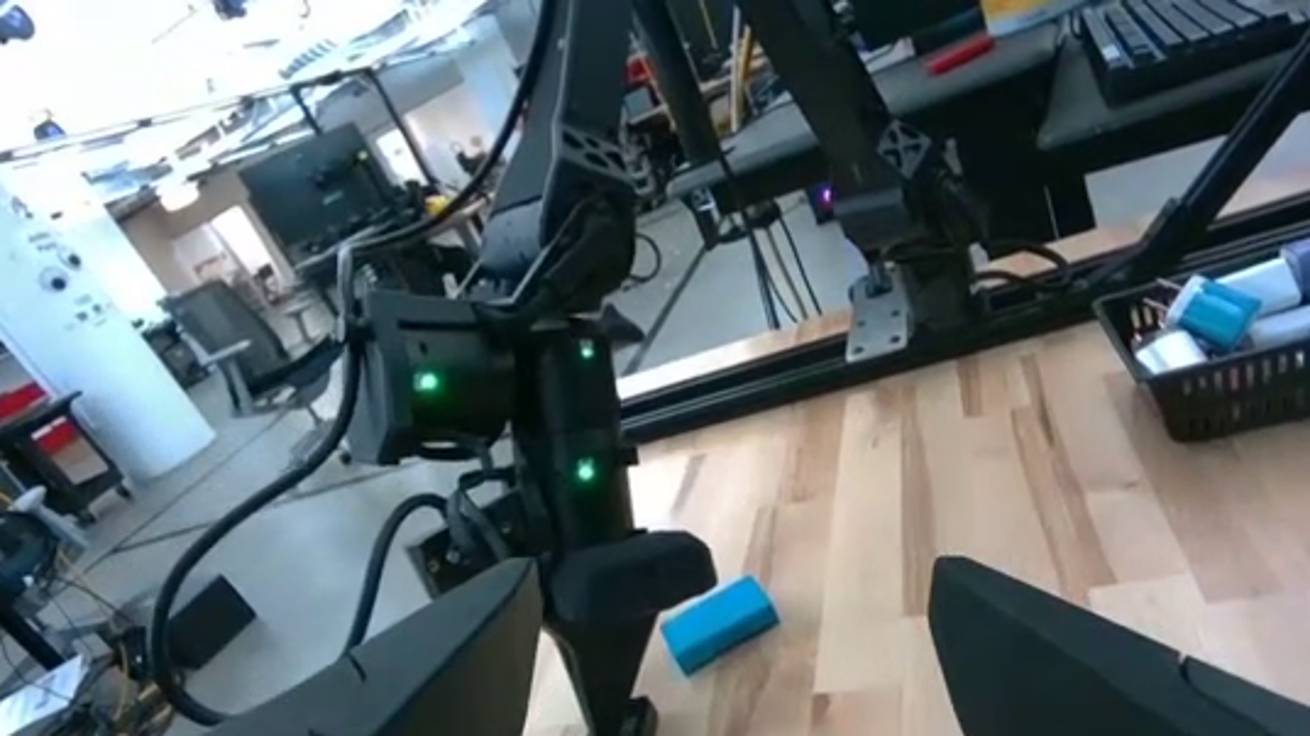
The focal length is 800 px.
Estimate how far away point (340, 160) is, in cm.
436.3
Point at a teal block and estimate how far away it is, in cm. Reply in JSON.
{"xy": [717, 622], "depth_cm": 44.0}
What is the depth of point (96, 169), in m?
4.623
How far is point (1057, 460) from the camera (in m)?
0.457
